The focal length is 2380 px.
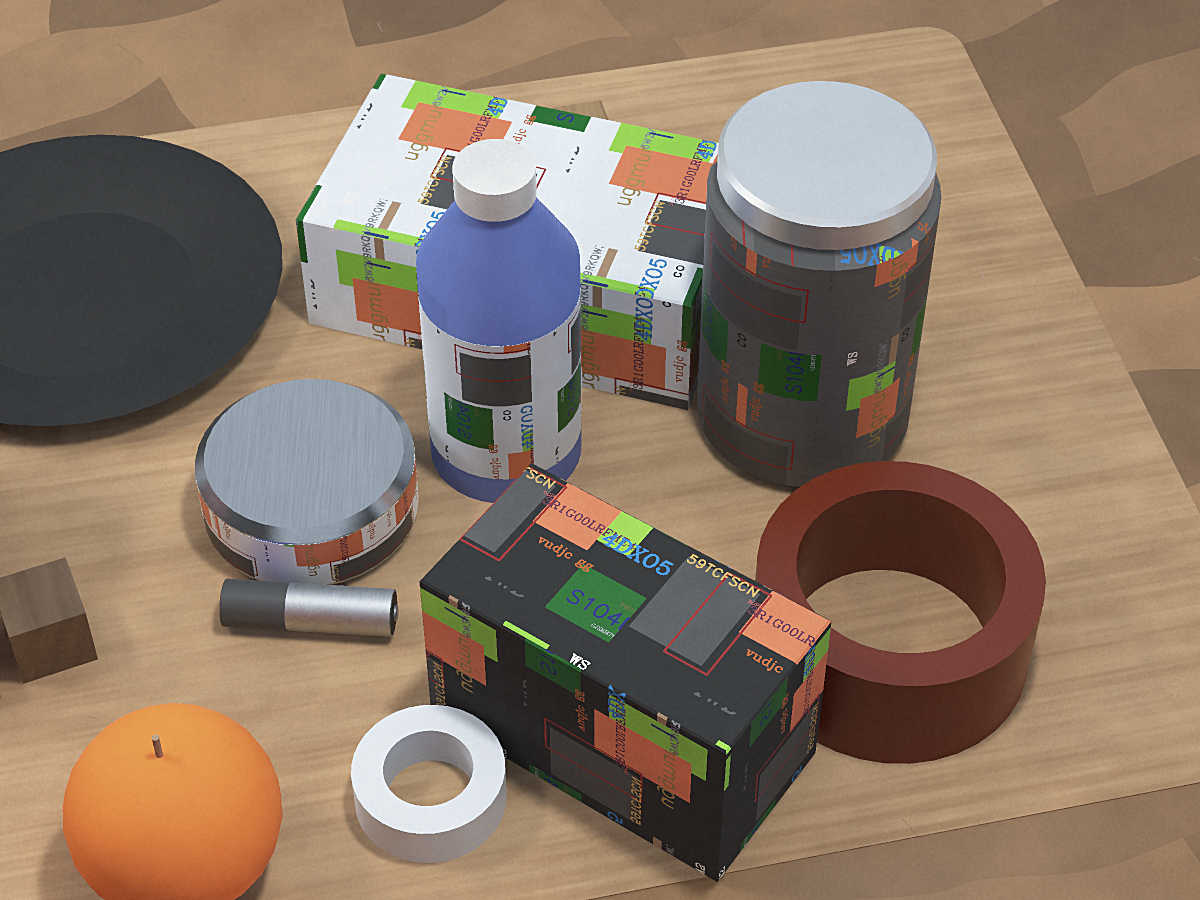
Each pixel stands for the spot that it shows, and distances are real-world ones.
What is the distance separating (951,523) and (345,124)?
37.0cm

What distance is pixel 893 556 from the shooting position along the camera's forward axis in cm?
91.8

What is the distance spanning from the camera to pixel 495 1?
116.1 centimetres

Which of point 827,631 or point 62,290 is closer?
point 827,631

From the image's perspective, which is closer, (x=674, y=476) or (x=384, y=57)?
(x=674, y=476)

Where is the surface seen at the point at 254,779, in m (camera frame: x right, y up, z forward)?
(-0.116, -0.110, 0.795)

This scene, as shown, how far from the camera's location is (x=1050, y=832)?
84.6cm

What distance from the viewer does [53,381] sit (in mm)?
982

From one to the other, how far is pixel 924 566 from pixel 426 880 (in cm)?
23.0

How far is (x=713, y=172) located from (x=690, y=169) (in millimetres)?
101

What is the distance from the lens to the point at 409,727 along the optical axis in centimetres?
85.2

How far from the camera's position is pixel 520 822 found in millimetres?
848

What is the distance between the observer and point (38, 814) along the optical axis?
85.0cm

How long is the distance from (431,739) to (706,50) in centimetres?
42.2

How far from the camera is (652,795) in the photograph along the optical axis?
81.9cm

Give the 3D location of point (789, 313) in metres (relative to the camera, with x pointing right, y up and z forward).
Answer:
(0.070, 0.050, 0.875)

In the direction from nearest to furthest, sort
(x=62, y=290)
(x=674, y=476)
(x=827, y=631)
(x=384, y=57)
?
(x=827, y=631) < (x=674, y=476) < (x=62, y=290) < (x=384, y=57)
